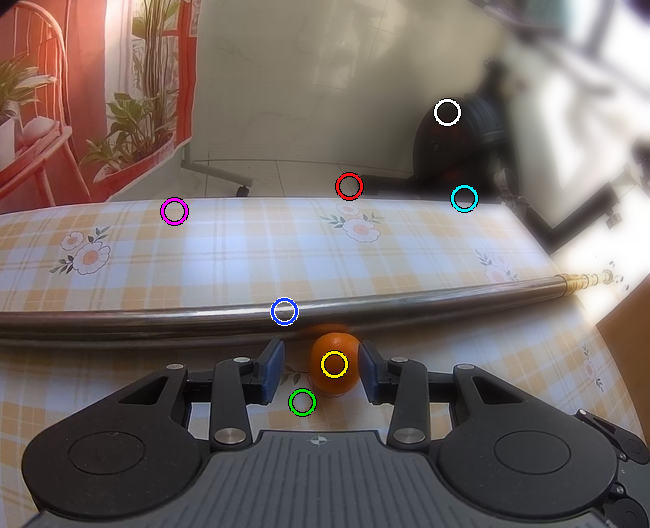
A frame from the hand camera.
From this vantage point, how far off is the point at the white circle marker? 0.987 m.
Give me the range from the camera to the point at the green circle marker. 0.183 m.
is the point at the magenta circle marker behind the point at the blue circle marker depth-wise Yes.
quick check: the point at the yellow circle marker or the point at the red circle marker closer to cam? The point at the yellow circle marker.
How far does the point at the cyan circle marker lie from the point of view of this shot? 0.976 m.
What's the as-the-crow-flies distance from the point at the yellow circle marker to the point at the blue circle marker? 0.046 m.
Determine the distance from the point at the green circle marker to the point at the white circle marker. 1.192 m.
